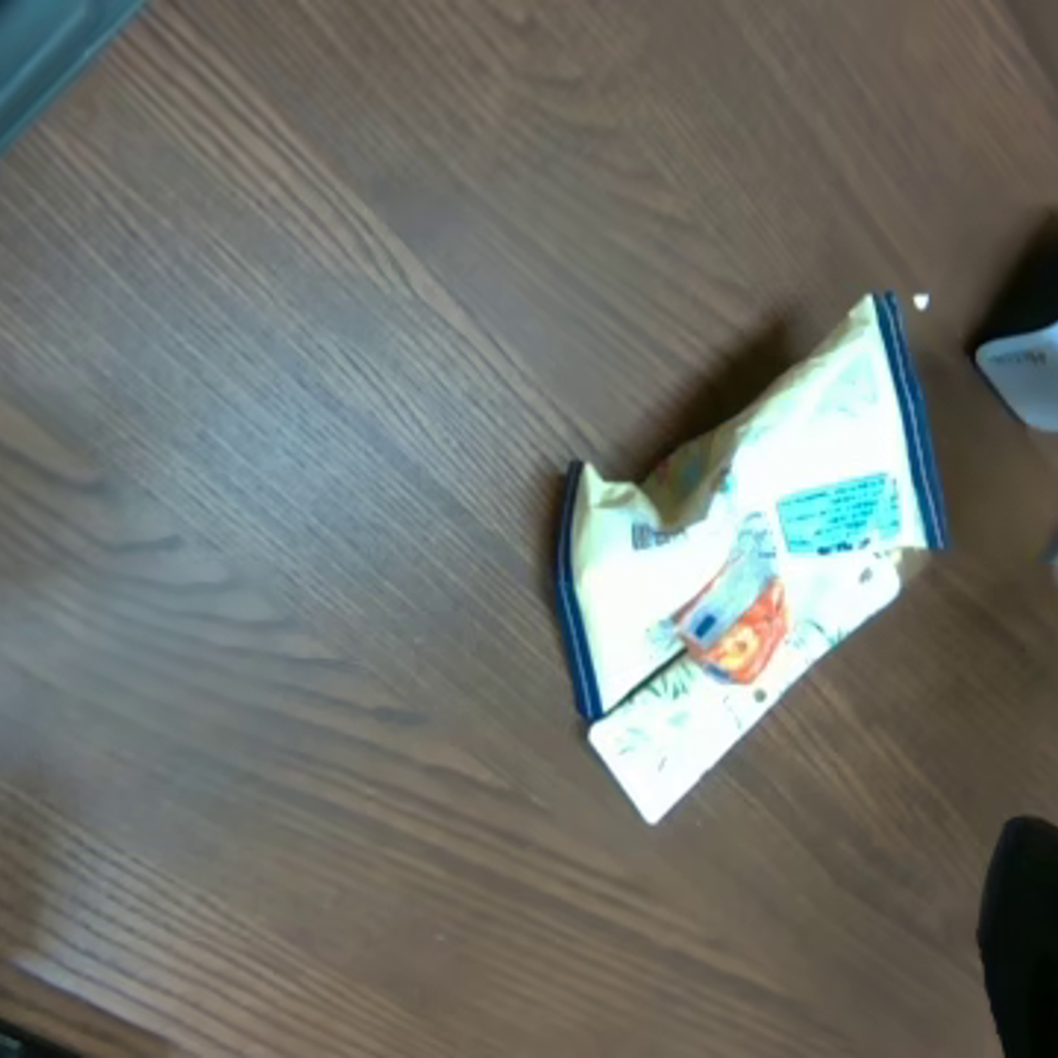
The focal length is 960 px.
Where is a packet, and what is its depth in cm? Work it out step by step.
Pixel: (733, 556)
Opposite edges: (572, 668), (933, 460)
Size in the image = √((933 - 572)² + (668 - 460)²) = 417 px
Physical size ≈ 21.4 cm
Distance from the camera = focal length · physical size / size in the image = 960 · 21.4 / 417 = 49.3 cm
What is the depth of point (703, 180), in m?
0.49
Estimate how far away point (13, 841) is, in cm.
39.1
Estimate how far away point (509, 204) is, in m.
0.45
